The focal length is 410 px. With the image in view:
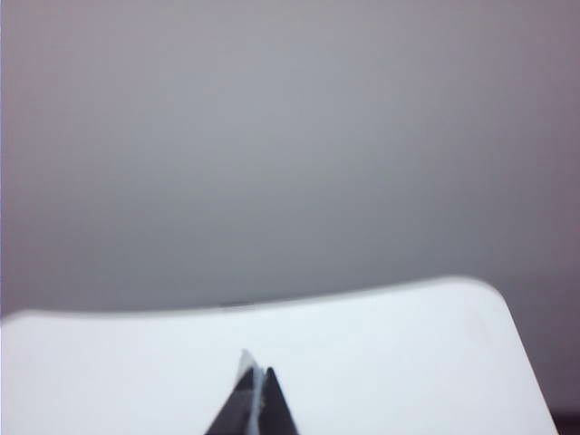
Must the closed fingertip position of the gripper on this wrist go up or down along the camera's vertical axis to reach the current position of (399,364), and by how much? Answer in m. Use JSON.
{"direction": "down", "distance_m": 0.106}

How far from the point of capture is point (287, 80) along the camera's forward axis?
27.22 inches

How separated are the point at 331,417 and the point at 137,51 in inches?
25.57

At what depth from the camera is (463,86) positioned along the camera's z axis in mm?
651

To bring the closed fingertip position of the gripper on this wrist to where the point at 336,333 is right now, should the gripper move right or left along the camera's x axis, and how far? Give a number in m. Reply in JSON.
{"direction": "right", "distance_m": 0.054}

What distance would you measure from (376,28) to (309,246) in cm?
42.3

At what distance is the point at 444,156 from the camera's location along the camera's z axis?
0.711 m

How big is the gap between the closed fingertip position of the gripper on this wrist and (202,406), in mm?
356

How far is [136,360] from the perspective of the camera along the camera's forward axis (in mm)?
494

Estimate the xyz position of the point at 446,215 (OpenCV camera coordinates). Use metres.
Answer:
(0.280, -0.002, 0.765)

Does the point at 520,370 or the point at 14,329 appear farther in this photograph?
the point at 14,329

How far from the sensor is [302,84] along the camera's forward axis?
0.691 meters

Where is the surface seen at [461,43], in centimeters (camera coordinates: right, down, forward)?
(25.0, -26.0, 62.1)

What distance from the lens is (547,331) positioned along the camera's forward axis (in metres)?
0.850

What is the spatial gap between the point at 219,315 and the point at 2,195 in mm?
732

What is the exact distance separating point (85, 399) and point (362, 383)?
305 mm

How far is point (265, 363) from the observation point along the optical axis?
0.439 m

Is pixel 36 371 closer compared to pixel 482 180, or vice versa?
pixel 36 371

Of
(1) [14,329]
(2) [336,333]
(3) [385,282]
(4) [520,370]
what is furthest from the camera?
(3) [385,282]

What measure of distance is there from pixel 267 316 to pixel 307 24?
17.58 inches

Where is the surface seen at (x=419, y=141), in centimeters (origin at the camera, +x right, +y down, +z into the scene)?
(21.2, -12.7, 70.6)

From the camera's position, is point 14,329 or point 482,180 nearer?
point 14,329

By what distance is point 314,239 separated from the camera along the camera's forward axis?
0.842m

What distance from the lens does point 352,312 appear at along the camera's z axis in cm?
47.8

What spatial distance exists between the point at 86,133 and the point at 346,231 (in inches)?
21.62

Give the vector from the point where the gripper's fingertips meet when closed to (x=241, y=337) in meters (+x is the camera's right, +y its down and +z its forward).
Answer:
(-0.054, 0.106, 0.389)

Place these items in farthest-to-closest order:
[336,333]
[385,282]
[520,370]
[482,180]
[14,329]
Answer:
[385,282], [482,180], [14,329], [336,333], [520,370]
